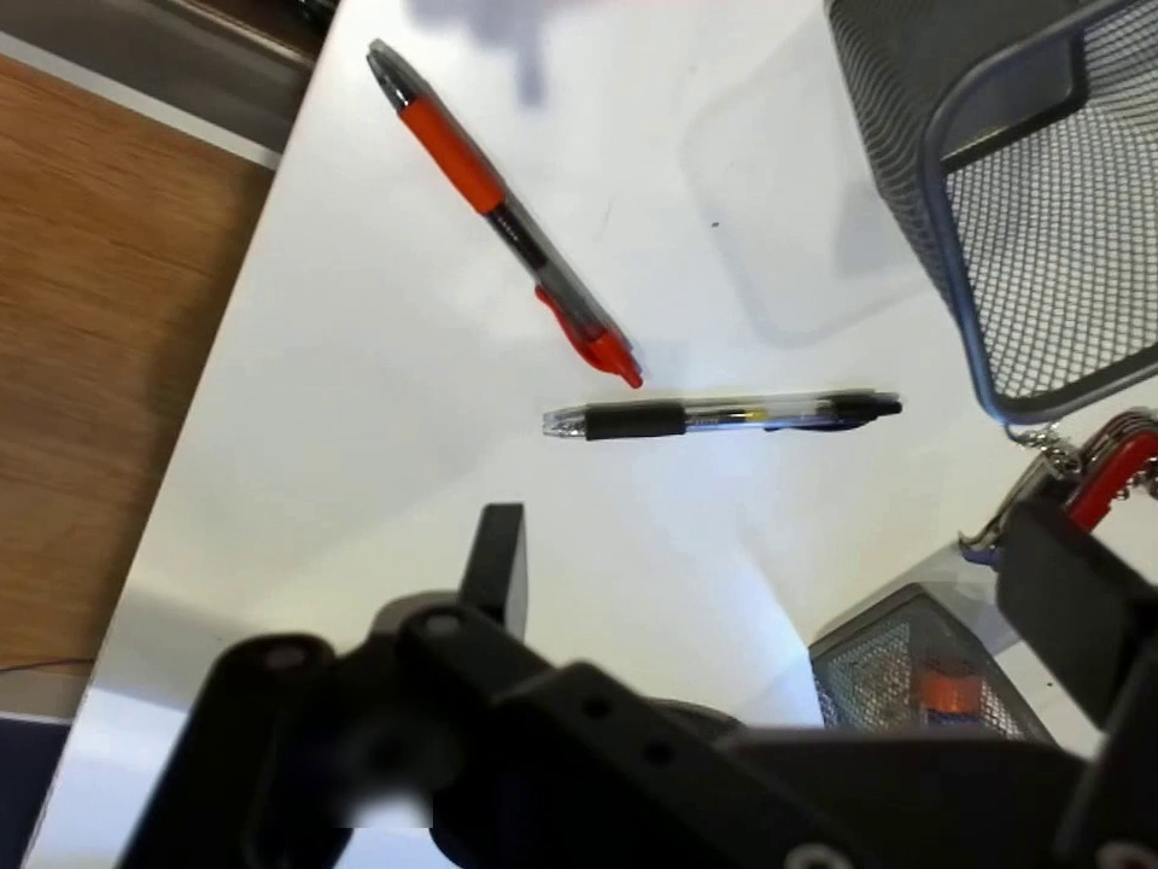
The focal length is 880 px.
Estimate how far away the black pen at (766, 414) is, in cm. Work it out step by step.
Real span ≈ 14.4 cm
Endpoints: (543, 424), (903, 408)
Apparent span = √((903 - 543)² + (424 - 408)²) = 360 px
Depth = focal length × real span / apparent span = 880 × 14.4 / 360 = 35.2 cm
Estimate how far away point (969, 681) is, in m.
0.394
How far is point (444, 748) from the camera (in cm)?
11.5
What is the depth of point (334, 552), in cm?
37.6
